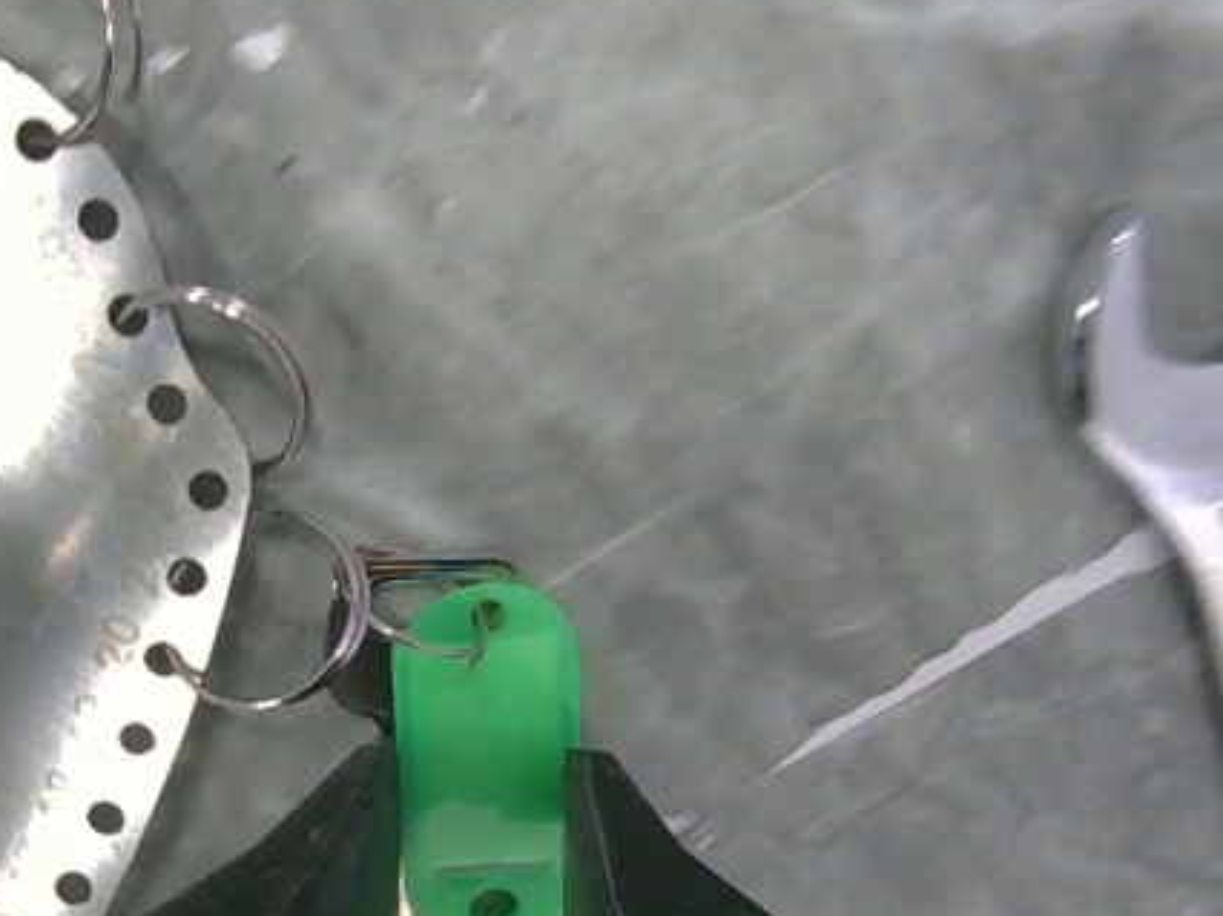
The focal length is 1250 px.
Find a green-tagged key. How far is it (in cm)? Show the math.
Location: (489, 681)
Edge pixels: (400, 766), (564, 766)
Span in pixels = 564 - 400 = 164 px
Actual span ~ 1.8 cm
Depth = focal length * actual span / span in pixels = 1250 * 1.8 / 164 = 13.7 cm
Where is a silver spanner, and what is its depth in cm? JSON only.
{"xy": [1207, 432], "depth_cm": 14.2}
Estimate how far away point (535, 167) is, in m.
0.132
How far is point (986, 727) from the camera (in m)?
0.157
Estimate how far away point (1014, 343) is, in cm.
14.2
